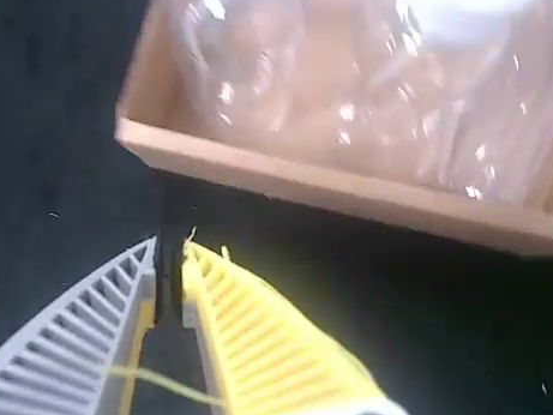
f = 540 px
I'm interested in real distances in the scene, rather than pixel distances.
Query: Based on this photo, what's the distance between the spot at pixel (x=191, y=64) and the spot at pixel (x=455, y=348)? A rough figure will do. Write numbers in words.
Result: Fifteen centimetres.
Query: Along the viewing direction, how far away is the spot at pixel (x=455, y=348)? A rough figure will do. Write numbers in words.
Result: Twenty-two centimetres.
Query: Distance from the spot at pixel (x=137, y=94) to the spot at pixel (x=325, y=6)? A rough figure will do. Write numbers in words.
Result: Ten centimetres.
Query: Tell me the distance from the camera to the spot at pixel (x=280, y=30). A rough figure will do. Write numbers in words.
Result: Twenty-four centimetres.
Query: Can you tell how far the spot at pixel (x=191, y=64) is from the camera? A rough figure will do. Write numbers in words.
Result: Twenty-three centimetres.
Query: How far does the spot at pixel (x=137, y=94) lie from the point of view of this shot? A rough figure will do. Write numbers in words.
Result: Eighteen centimetres.
